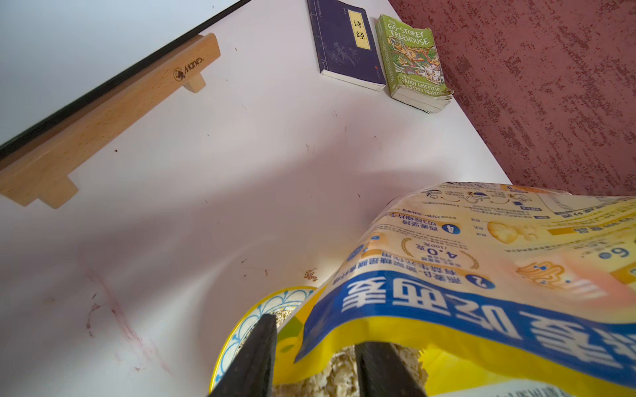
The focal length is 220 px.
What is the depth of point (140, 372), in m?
0.164
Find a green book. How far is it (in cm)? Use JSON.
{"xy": [418, 87], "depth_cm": 43.0}
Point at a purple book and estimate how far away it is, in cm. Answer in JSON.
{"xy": [343, 32], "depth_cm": 41.5}
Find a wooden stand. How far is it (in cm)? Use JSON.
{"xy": [58, 159], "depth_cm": 14.0}
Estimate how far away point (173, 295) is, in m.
0.186
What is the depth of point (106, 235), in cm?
18.0
